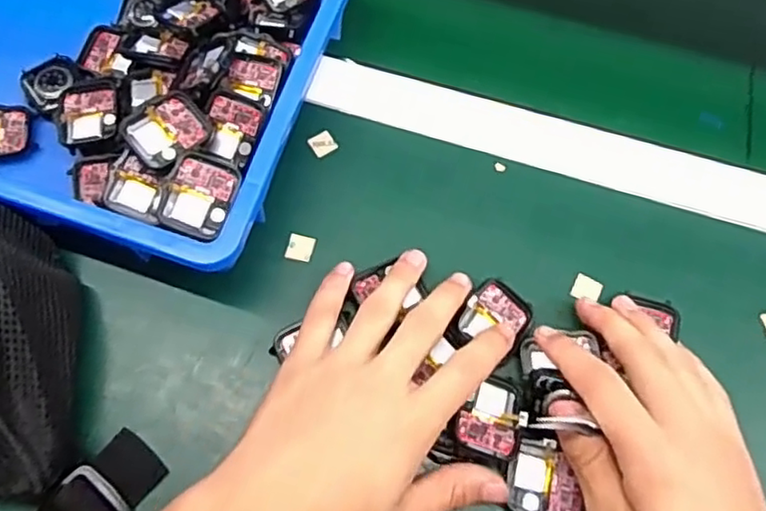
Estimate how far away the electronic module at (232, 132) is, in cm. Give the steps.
Endpoints: (242, 98), (218, 160)
Physical size ~ 3.9 cm
Size in pixels = sqrt((242 - 218)**2 + (160 - 98)**2) = 66 px
Focal length ~ 630 px
Depth = focal length * physical size / size in pixels = 630 * 3.9 / 66 = 37.2 cm
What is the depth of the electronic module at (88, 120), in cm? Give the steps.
Endpoints: (88, 79), (88, 153)
Physical size ~ 4.7 cm
Size in pixels = 153 - 79 = 74 px
Depth = focal length * physical size / size in pixels = 630 * 4.7 / 74 = 40.0 cm
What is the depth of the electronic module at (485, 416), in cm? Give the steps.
Endpoints: (487, 379), (487, 465)
Physical size ~ 4.6 cm
Size in pixels = 465 - 379 = 86 px
Depth = focal length * physical size / size in pixels = 630 * 4.6 / 86 = 33.7 cm
